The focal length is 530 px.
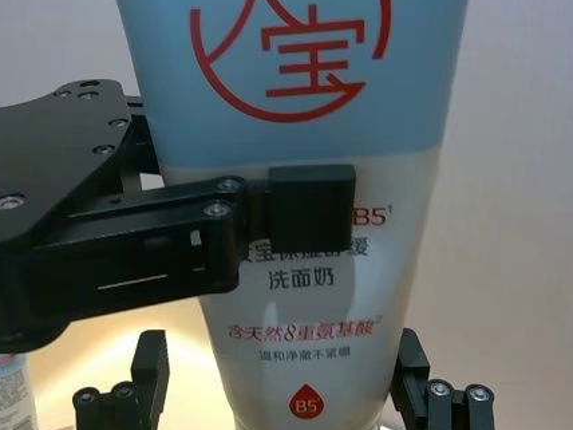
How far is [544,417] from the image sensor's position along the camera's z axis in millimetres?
361

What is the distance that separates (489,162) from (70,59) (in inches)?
14.99

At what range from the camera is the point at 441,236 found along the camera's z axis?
1.154ft

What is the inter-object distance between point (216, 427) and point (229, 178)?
376 mm

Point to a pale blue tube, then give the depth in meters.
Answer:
[284, 121], 0.105 meters

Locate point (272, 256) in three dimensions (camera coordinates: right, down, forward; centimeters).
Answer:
(-0.3, 1.0, 12.5)

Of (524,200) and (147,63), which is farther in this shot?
(524,200)

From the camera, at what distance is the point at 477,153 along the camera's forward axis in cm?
32.0

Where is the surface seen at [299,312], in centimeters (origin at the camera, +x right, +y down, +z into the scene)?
(0.3, 2.3, 12.3)

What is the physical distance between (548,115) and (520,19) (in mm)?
52

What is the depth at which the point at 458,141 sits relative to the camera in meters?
0.323

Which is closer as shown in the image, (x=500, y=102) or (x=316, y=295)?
(x=316, y=295)

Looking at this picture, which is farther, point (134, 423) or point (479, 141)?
point (479, 141)

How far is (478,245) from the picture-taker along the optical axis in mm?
340

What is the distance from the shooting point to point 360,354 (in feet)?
0.428

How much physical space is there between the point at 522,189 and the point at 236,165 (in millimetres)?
250

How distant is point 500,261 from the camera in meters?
0.337

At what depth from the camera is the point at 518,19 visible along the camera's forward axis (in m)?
0.283
